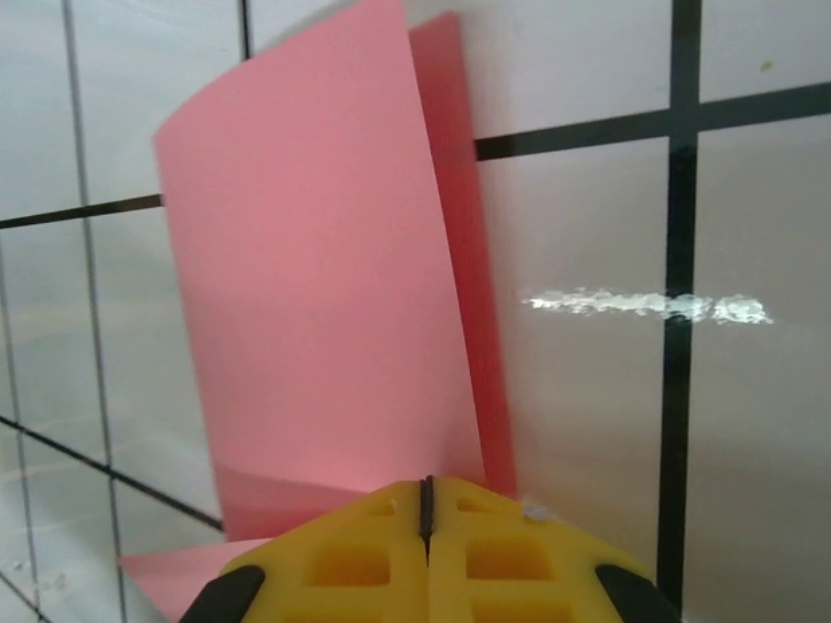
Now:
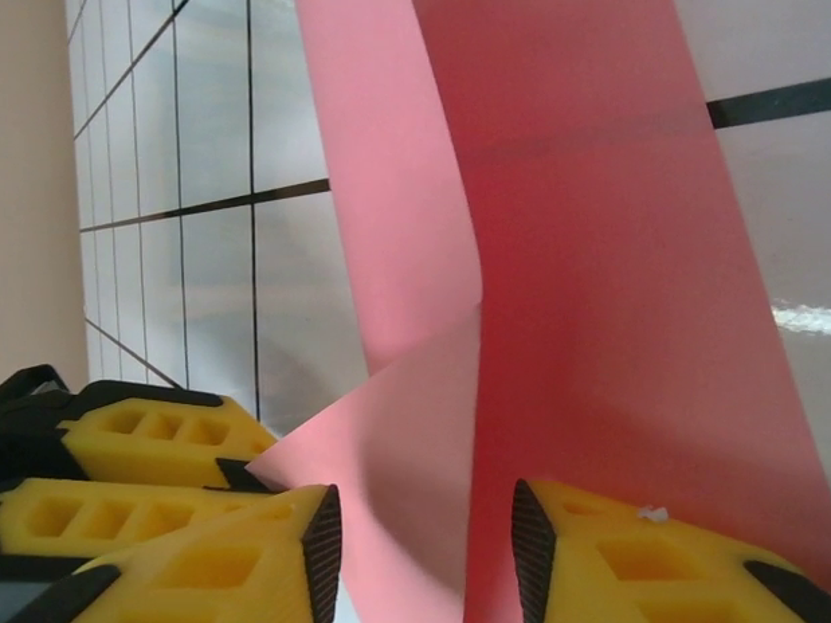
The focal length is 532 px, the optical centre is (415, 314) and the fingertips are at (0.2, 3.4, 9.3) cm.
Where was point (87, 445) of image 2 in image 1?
out of view
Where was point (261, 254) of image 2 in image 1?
[100, 268]
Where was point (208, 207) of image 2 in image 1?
[33, 220]
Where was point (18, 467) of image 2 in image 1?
out of view
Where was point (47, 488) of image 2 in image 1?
out of view
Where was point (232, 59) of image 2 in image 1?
[51, 54]
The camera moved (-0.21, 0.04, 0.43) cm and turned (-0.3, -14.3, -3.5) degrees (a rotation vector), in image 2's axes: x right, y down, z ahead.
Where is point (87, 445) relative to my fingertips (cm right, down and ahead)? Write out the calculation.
Same point in image 1: out of view, so can't triangulate
Depth ≈ 12.9 cm
Right of the camera = (x − centre x) × depth / focal length = (87 − 415) × 12.9 / 532 = -8.0 cm
Down from the camera = (y − centre y) × depth / focal length = (445 − 314) × 12.9 / 532 = 3.2 cm
From the fingertips = (right, down, depth) − fingertips = (-8.0, 3.2, 12.9) − (0.2, 3.4, 9.3) = (-8.2, -0.2, 3.6) cm
Between the fingers? no
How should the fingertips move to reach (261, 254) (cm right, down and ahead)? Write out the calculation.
Same point in image 1: (100, 268)
Lens distortion: small
Without the rotation = (100, 268) rotated by (0.3, 14.3, 3.5) degrees = (262, 257)
Disparity in y = 257 − 254 = 3 px, too small to triangulate
Depth ≈ 20.1 cm
Right of the camera = (x − centre x) × depth / focal length = (261 − 415) × 20.1 / 532 = -5.8 cm
Down from the camera = (y − centre y) × depth / focal length = (254 − 314) × 20.1 / 532 = -2.3 cm
From the fingertips = (right, down, depth) − fingertips = (-5.8, -2.3, 20.1) − (0.2, 3.4, 9.3) = (-6.0, -5.7, 10.8) cm
Between the fingers? no
